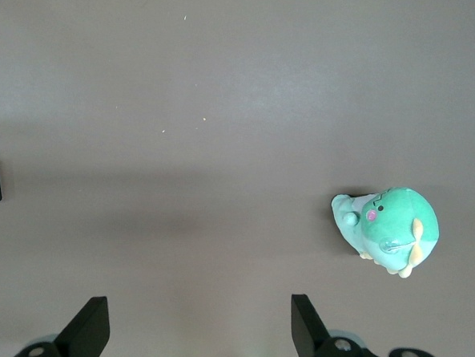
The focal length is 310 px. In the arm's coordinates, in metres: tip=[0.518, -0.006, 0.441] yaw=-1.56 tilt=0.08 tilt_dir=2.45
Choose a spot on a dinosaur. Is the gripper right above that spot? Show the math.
Dinosaur: at (388, 229)
Spot straight below the gripper: (224, 177)
Error right in the picture ≈ 0.237 m
Error up in the picture ≈ -0.052 m
Picture right, in the arm's axes = (cos(yaw), sin(yaw)) = (cos(-1.56), sin(-1.56)) = (0.011, -1.000)
Picture up, in the arm's axes = (-sin(yaw), cos(yaw)) = (1.000, 0.011)
Move = error right × picture right + error up × picture up = 0.237 × (0.011, -1.000) + (-0.052) × (1.000, 0.011) = (-0.049, -0.238) m
Goal = tip + move = (0.518, -0.006) + (-0.049, -0.238) = (0.469, -0.244) m
Length of the move = √((-0.049)² + (-0.238)²) = 0.243 m
Lined up (within 0.02 m)? 0.243 ≥ 0.02, so no
